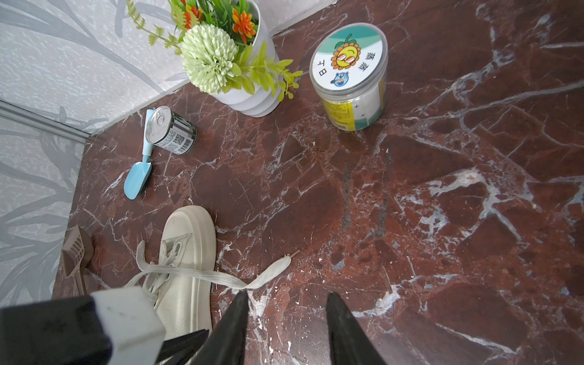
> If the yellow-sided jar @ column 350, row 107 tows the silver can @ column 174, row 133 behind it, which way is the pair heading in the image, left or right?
right
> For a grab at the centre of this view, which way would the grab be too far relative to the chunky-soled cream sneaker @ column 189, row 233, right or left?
right
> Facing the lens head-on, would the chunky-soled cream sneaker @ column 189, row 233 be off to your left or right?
right
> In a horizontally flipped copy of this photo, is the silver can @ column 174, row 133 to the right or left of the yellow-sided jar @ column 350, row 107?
right
